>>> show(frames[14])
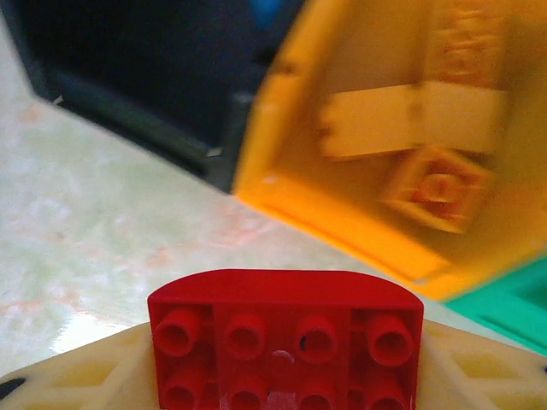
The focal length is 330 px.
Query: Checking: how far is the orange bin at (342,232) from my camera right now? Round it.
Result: Looks like 6 in.
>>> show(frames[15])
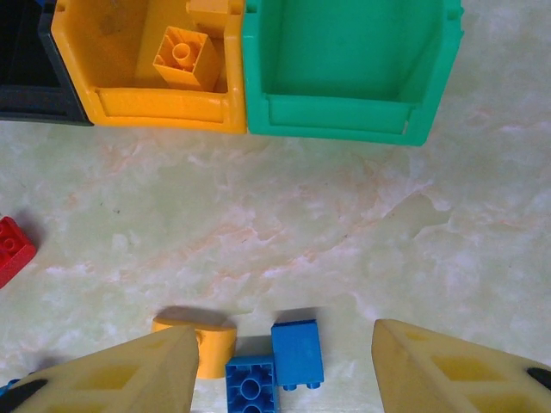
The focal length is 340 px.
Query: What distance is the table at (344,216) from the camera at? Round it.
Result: 10 in.
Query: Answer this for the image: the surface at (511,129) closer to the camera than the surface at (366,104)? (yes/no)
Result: No
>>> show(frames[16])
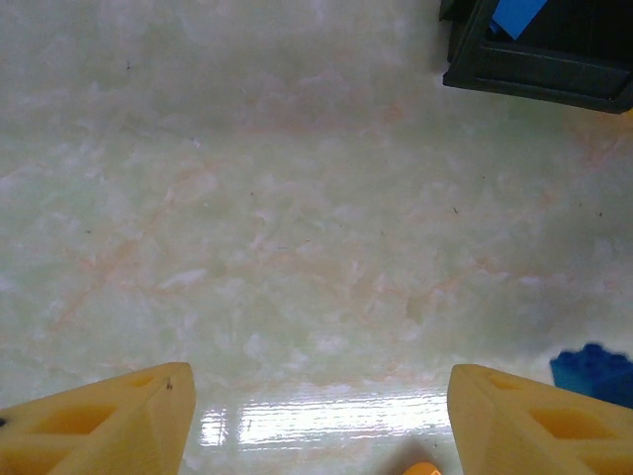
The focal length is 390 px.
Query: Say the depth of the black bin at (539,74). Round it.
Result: The black bin at (539,74) sits about 9 in away.
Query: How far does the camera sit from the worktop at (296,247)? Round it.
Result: Somewhere near 10 in.
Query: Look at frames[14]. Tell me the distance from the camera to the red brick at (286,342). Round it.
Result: About 3 in from the camera.
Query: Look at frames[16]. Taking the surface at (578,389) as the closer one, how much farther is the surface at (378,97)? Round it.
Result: by 2 in
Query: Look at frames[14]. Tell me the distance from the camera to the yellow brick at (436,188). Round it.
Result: The camera is 6 in from the yellow brick at (436,188).
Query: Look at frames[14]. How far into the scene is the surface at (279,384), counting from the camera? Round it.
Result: It's about 3 in away.
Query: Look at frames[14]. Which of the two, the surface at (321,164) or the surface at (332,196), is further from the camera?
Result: It's the surface at (321,164).
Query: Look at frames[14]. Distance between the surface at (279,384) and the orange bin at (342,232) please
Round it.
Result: About 4 in apart.
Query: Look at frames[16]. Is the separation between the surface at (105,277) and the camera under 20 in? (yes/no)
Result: Yes
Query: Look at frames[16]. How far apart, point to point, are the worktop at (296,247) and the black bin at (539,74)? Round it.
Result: 7 in
